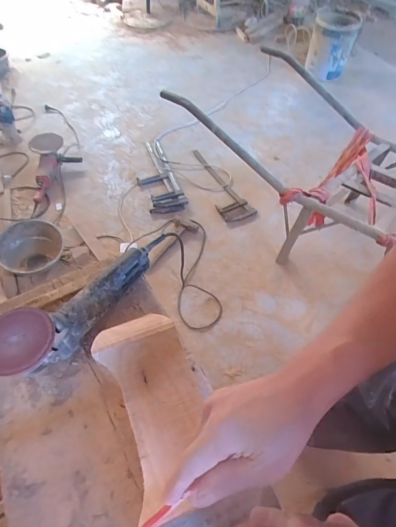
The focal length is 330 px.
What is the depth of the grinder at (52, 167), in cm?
167.2
